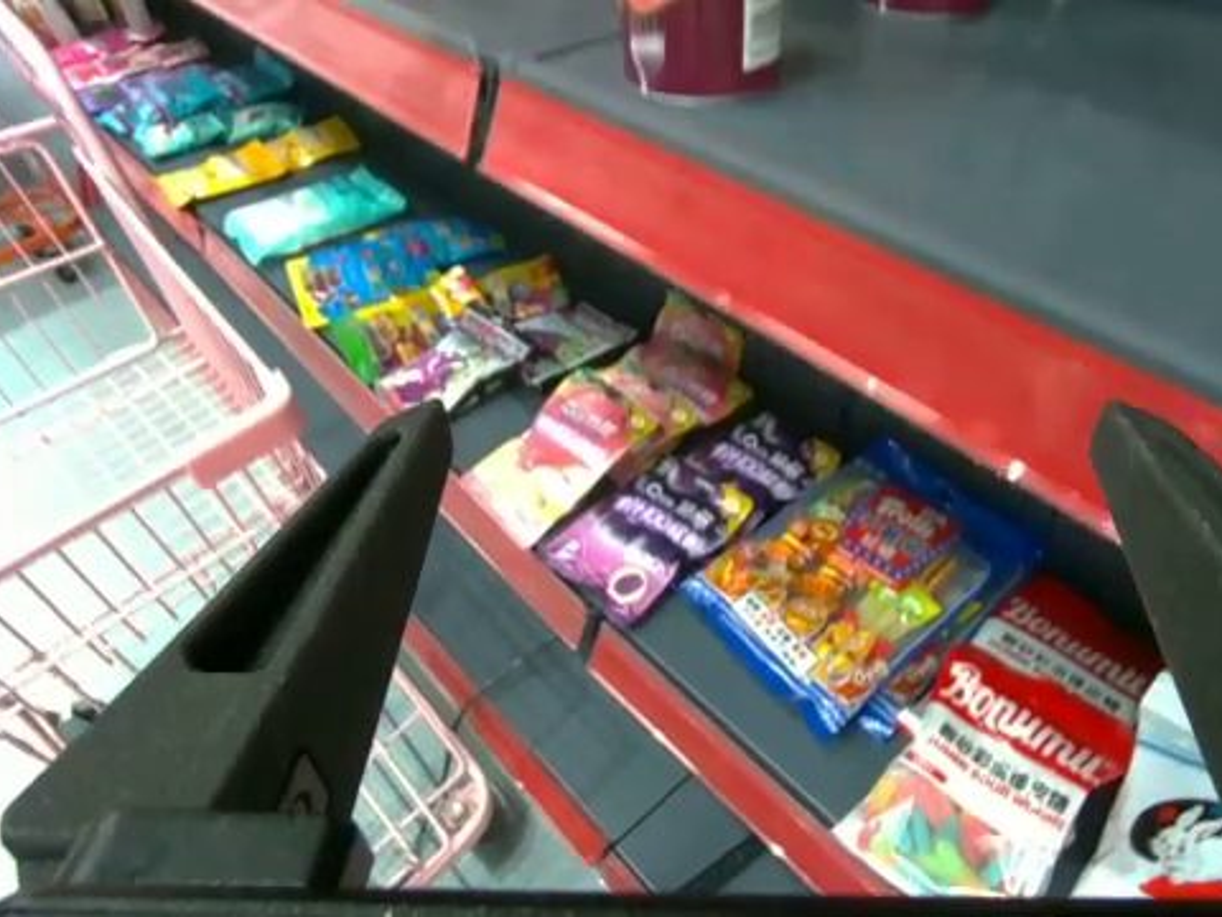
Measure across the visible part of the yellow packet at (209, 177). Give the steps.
Real span ~ 16.0 cm
Endpoints: (163, 193), (276, 156)
Span in pixels = sqrt((276 - 163)**2 + (193 - 156)**2) = 119 px
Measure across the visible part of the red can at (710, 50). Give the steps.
Real span ~ 5.7 cm
Endpoints: (627, 50), (780, 50)
Span in pixels = 780 - 627 = 153 px
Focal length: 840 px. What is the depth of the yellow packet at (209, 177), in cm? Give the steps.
Depth = focal length * real span / span in pixels = 840 * 16.0 / 119 = 112.9 cm
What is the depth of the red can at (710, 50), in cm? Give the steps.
Depth = focal length * real span / span in pixels = 840 * 5.7 / 153 = 31.3 cm
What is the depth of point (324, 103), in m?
1.327
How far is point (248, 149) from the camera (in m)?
1.234
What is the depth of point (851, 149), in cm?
29.5
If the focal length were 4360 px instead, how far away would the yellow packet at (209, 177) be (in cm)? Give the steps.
Depth = focal length * real span / span in pixels = 4360 * 16.0 / 119 = 586.2 cm
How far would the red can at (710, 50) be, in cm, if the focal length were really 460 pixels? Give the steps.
Depth = focal length * real span / span in pixels = 460 * 5.7 / 153 = 17.1 cm
